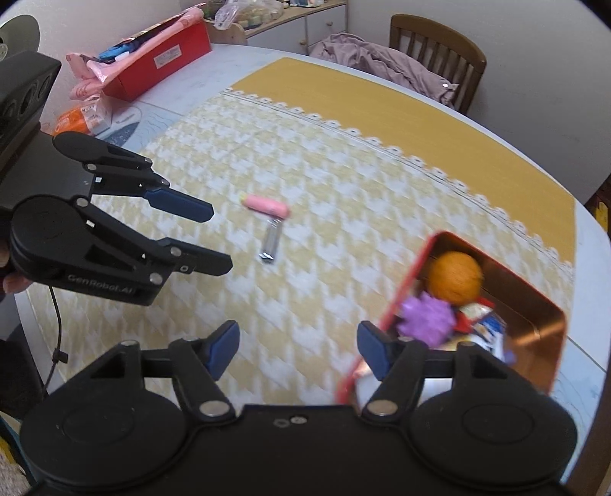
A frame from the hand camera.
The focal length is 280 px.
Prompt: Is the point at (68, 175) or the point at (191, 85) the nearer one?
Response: the point at (68, 175)

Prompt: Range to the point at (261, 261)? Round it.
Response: 31 centimetres

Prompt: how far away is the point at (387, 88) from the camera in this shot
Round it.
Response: 45 centimetres

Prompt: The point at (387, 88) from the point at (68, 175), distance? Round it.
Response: 53 centimetres

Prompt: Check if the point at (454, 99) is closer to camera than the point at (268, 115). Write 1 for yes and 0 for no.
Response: 0

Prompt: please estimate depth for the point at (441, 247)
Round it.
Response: 26 centimetres

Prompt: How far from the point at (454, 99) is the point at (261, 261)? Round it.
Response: 87 centimetres

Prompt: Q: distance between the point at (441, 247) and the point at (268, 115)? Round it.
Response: 34 centimetres

